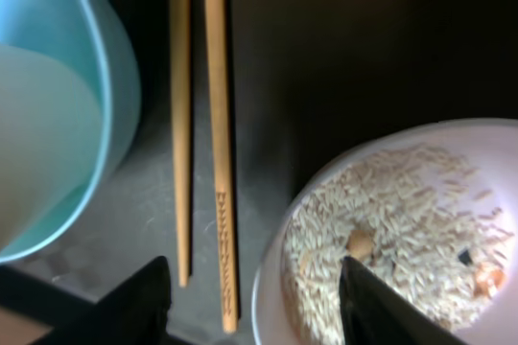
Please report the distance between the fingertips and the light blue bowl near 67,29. 12.1 cm
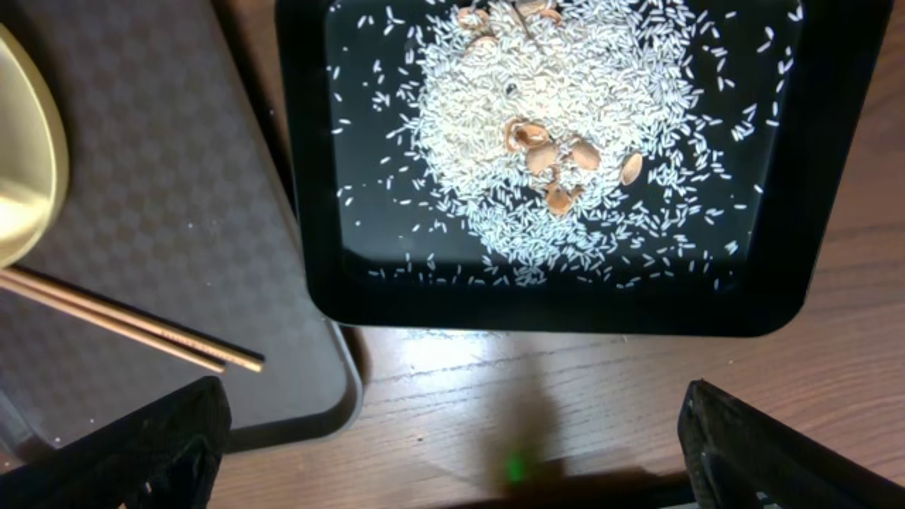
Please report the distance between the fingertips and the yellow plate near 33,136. 33.1 cm
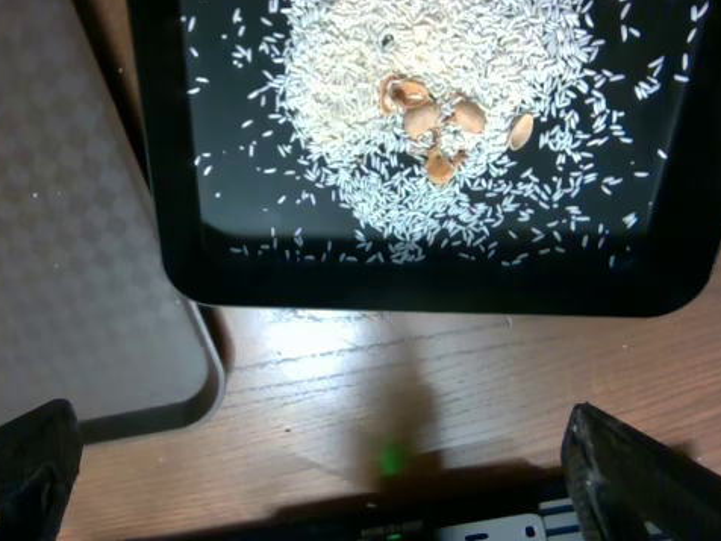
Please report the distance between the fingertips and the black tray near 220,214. 20.5 cm
